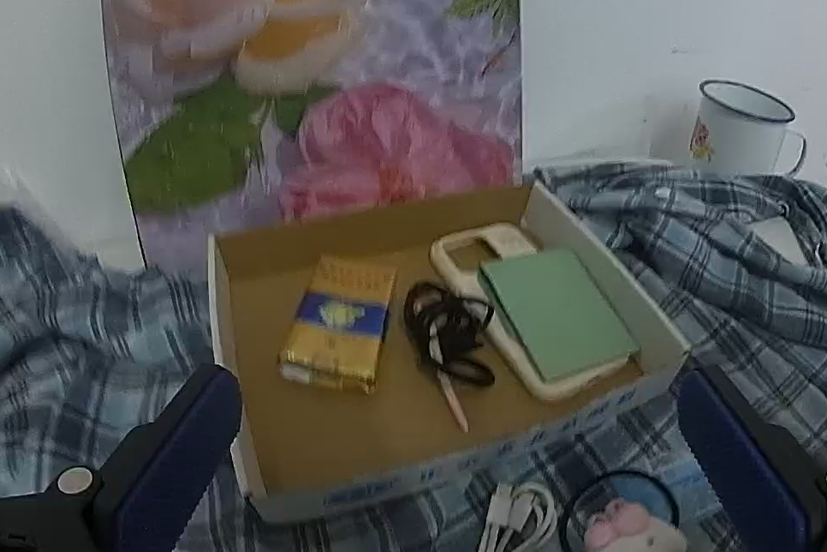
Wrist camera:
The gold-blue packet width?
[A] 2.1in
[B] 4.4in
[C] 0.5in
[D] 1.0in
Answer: A
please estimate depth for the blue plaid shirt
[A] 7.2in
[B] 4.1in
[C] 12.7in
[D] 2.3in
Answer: C
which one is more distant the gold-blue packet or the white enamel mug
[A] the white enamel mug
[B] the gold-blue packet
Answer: A
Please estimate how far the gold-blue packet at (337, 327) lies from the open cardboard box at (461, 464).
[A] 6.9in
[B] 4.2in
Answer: B
